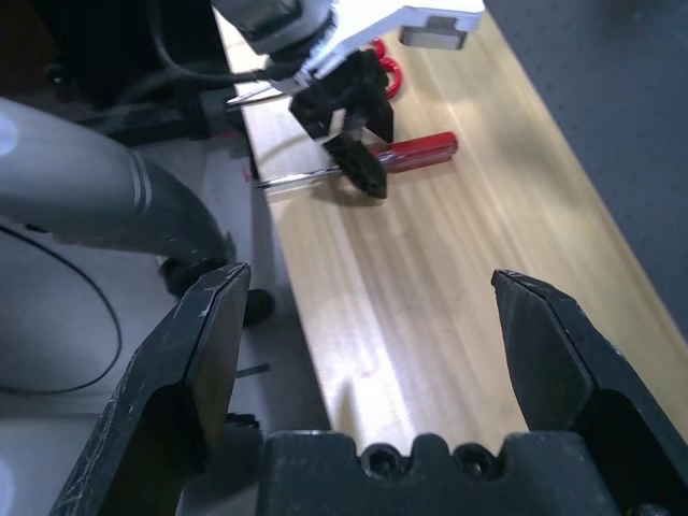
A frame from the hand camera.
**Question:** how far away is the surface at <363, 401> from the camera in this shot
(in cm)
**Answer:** around 29.7 centimeters

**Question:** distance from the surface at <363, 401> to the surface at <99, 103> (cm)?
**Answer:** around 105.4 centimeters

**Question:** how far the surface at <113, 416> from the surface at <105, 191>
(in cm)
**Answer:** around 34.6 centimeters

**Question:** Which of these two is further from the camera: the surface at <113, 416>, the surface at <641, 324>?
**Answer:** the surface at <641, 324>

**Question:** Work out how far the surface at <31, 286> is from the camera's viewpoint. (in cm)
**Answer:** around 94.5 centimeters

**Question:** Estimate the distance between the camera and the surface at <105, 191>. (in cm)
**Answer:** around 36.4 centimeters

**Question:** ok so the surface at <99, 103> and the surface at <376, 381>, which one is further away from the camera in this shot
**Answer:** the surface at <99, 103>

